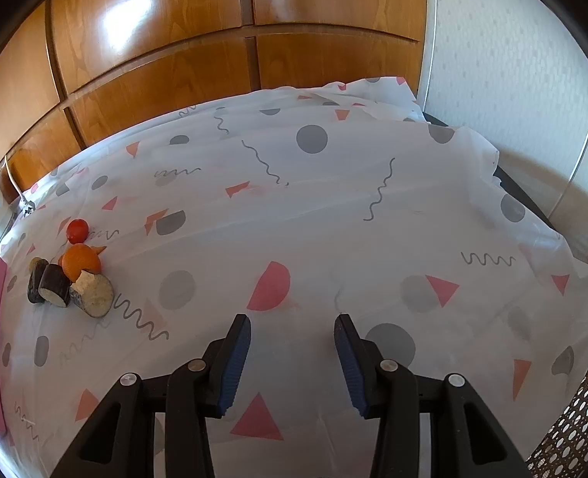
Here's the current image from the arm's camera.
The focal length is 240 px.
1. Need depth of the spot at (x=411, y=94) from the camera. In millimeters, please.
320 millimeters
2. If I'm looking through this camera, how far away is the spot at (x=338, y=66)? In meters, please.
0.378 meters
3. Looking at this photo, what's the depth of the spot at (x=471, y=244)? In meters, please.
0.164 meters
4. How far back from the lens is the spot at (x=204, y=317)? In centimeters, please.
13.2 centimeters
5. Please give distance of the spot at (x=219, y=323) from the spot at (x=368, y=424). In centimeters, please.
10.2 centimeters
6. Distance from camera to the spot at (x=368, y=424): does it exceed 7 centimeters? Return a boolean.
true
